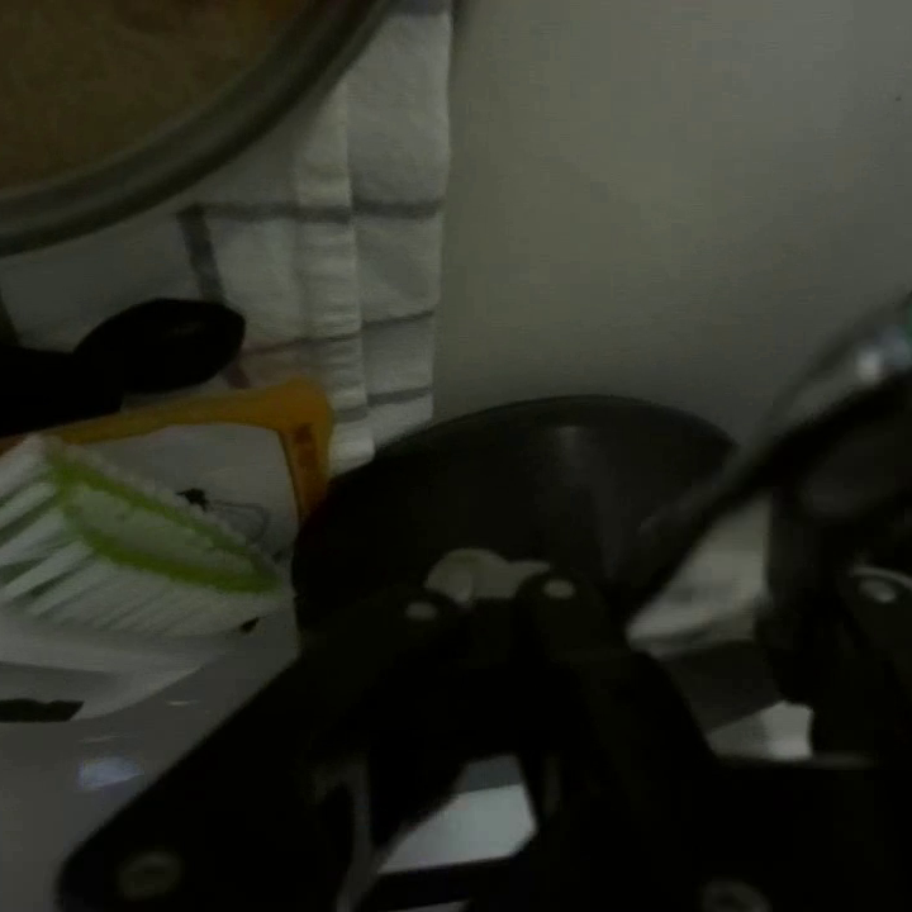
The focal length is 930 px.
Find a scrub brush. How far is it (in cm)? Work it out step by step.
Pixel: (75, 571)
Edge pixels: (41, 665), (132, 476)
Size in pixels = √((132 - 41)² + (665 - 476)²) = 210 px
Physical size ≈ 3.9 cm
Depth = focal length × physical size / size in pixels = 930 × 3.9 / 210 = 17.3 cm
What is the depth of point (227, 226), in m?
0.158
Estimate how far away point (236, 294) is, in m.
0.172
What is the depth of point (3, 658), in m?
0.167
